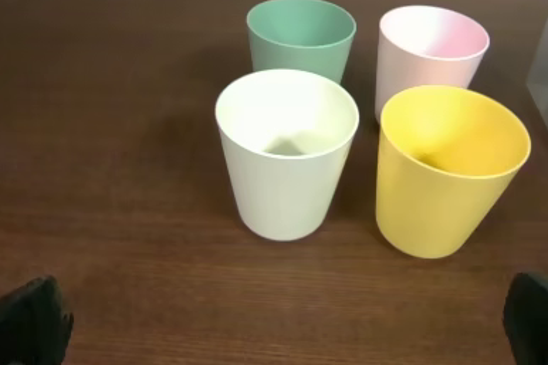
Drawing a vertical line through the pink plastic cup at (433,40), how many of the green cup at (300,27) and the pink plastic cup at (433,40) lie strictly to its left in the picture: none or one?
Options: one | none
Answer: one
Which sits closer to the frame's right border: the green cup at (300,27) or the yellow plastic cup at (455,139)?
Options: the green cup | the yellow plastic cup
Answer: the yellow plastic cup
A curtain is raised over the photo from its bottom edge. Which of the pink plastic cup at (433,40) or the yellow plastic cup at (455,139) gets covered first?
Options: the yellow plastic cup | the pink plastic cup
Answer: the yellow plastic cup
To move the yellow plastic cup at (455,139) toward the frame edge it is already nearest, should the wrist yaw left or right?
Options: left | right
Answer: left
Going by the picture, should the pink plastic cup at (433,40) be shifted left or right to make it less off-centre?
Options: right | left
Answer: left
